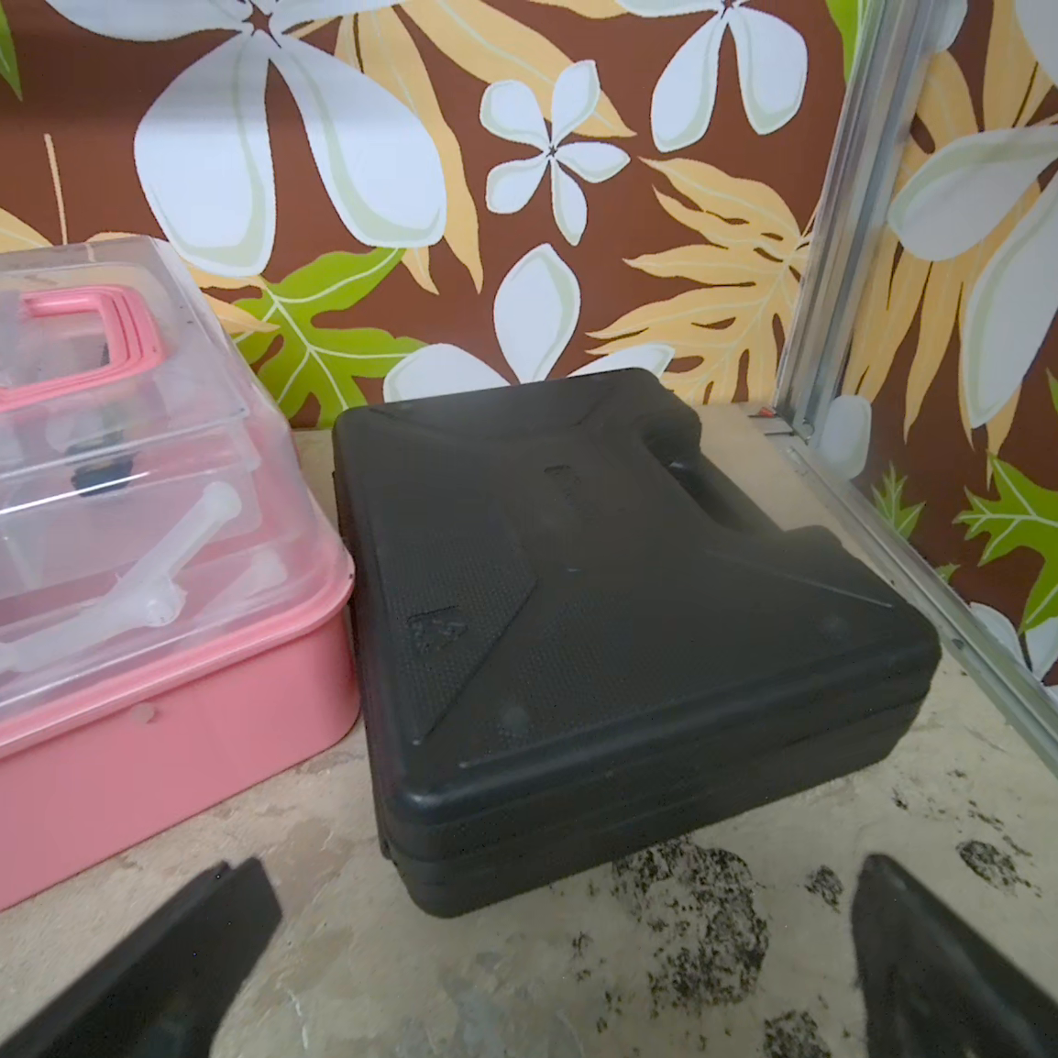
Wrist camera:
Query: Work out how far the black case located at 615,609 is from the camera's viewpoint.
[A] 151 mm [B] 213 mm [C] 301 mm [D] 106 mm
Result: B
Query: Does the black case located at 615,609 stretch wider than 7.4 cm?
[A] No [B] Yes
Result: B
